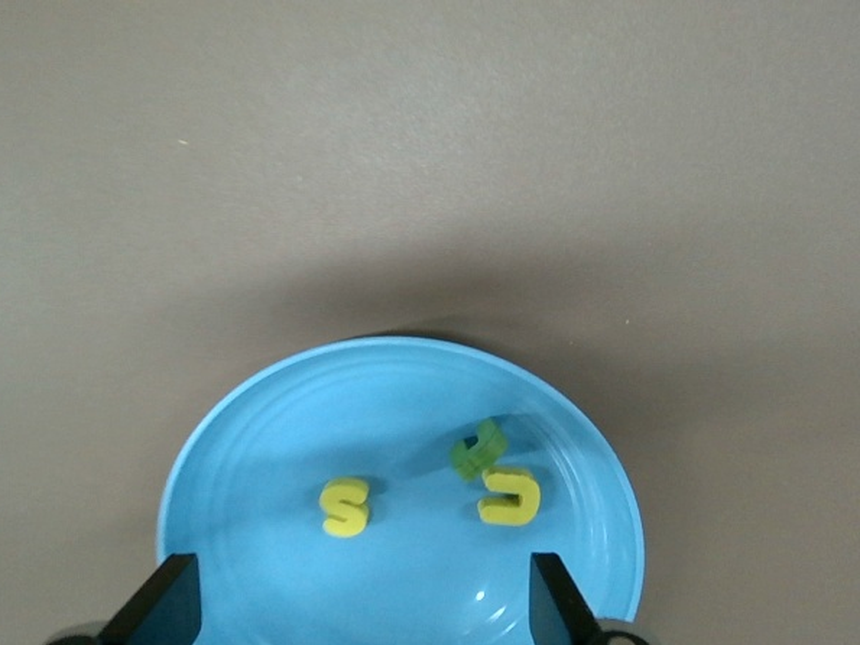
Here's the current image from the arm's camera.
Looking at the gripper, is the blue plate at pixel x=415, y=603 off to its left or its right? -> Right for the blue plate at pixel x=415, y=603.
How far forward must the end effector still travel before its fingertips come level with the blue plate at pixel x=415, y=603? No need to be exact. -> Estimated 3 in.
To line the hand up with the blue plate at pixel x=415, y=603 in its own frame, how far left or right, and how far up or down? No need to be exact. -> You'd move 1 in right and 2 in down.
